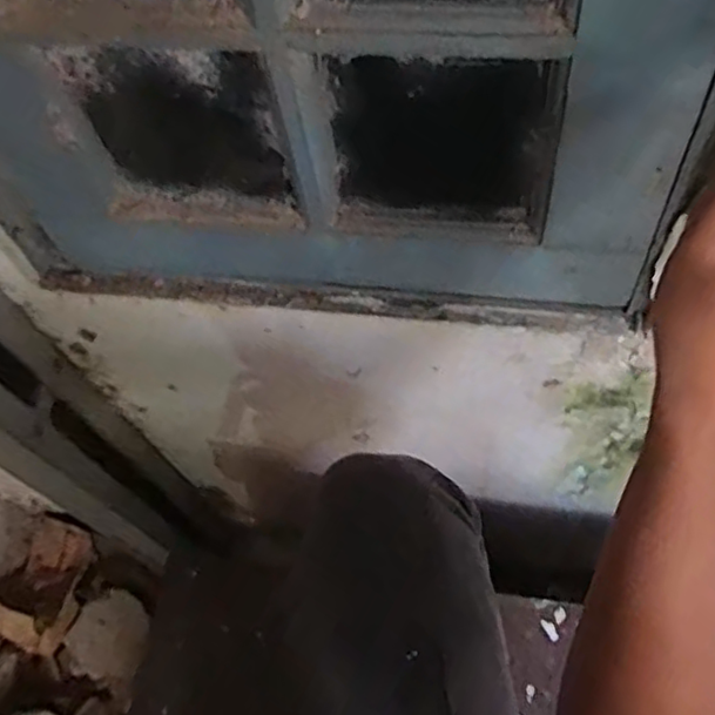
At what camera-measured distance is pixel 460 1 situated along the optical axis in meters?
0.384

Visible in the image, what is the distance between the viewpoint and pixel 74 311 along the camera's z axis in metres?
0.729

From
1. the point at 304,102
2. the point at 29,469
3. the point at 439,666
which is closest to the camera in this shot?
the point at 304,102

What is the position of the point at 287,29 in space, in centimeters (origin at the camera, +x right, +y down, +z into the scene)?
(-4.0, -18.6, 39.9)

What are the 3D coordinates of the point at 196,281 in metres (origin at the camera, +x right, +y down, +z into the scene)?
(-0.147, -0.071, 0.673)

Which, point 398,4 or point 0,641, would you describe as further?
point 0,641

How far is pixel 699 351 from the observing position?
1.008 feet

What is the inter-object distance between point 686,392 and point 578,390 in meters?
0.419

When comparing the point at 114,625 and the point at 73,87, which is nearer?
the point at 73,87

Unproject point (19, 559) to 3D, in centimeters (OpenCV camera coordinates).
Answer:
(-70.7, 41.7, 162.5)

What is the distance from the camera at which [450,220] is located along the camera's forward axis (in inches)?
21.90

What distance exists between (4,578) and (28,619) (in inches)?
4.35

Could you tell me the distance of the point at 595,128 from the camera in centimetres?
43.0

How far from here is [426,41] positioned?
409 millimetres

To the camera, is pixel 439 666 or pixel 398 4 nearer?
pixel 398 4

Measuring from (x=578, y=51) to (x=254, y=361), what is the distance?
1.582 feet

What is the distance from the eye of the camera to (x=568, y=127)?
43.0cm

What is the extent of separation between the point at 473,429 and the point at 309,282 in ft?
0.938

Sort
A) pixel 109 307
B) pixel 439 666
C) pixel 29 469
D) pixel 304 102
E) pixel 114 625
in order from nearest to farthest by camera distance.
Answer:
pixel 304 102 → pixel 439 666 → pixel 109 307 → pixel 29 469 → pixel 114 625

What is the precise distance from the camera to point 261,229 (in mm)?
594

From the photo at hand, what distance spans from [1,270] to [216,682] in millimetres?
473

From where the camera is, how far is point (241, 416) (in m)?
0.943

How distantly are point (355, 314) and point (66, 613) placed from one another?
1181mm
